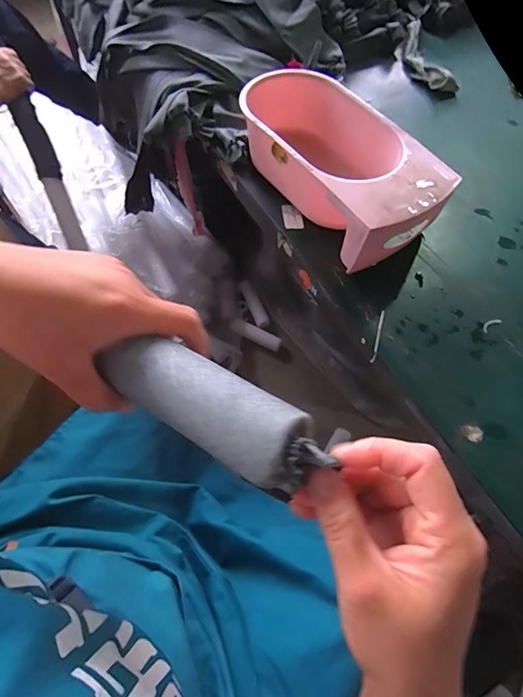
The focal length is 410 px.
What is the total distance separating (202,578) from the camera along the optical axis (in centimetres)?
46.1

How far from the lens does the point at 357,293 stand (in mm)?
497

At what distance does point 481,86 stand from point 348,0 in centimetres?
27.3

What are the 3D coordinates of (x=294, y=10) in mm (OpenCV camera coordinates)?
(54, -552, 668)

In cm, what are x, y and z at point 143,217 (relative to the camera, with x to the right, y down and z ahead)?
(-33.3, -37.1, 116.2)

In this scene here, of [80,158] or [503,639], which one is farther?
[80,158]

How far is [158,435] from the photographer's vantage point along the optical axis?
22.48 inches

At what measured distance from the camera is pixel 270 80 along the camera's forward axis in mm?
551

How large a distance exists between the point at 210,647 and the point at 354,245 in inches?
16.85

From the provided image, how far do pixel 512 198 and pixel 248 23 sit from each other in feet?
1.654

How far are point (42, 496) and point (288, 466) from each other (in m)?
0.376

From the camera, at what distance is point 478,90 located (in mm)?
703

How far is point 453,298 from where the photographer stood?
1.644 ft

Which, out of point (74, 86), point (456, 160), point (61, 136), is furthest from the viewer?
point (61, 136)

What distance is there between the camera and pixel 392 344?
46.4cm

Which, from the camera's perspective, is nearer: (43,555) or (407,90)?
(43,555)

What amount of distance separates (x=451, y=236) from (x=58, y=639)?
574 mm

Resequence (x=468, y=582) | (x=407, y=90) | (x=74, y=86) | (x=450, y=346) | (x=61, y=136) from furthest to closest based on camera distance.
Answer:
(x=61, y=136) → (x=74, y=86) → (x=407, y=90) → (x=450, y=346) → (x=468, y=582)

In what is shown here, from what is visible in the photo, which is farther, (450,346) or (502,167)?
(502,167)

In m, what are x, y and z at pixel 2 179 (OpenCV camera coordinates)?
(-0.892, -0.581, 1.411)

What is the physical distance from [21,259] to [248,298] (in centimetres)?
110.3

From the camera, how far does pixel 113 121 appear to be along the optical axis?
900 mm

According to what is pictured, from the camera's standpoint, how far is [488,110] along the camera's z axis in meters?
0.678
